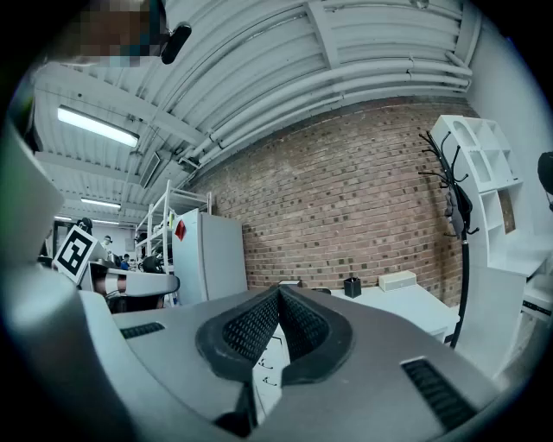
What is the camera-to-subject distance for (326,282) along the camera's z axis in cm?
102.4

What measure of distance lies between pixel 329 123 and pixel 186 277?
6.706ft

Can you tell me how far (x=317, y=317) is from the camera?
0.206 ft

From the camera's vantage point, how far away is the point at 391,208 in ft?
2.796

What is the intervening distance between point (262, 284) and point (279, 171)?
122.4 centimetres

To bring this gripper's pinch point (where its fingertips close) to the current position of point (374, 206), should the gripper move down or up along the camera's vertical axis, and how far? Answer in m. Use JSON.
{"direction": "up", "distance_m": 0.178}

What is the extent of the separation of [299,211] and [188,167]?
2.080m

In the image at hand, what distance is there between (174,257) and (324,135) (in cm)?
195.1

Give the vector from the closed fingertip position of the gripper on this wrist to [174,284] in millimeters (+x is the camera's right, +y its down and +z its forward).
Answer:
(-153, 42, 50)

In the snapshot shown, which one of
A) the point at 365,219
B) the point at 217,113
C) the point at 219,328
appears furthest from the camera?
the point at 217,113

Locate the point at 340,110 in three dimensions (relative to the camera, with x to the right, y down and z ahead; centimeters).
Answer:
(67.7, -124.1, 109.5)

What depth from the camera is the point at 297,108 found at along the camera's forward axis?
1146mm

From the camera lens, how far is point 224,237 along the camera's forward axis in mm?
1145

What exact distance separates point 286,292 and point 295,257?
111.7 centimetres

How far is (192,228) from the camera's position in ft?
3.049

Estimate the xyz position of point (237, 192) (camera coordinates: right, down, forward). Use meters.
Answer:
(-0.541, -0.384, 1.592)

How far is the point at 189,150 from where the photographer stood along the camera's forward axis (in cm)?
155.7

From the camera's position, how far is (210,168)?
1974 millimetres

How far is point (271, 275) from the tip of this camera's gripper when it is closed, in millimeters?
1252

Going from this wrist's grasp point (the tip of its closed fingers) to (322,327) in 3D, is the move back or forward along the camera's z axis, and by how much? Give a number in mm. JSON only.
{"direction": "back", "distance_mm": 50}

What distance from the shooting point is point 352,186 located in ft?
3.319

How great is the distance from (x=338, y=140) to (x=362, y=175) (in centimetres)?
44.3

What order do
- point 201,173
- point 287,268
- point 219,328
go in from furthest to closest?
point 201,173 > point 287,268 > point 219,328

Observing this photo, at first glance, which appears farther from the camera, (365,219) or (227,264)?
(227,264)

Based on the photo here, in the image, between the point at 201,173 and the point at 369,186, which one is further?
the point at 201,173

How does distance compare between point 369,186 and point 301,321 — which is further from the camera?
point 369,186

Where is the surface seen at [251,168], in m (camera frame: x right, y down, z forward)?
(-0.356, -0.667, 1.536)
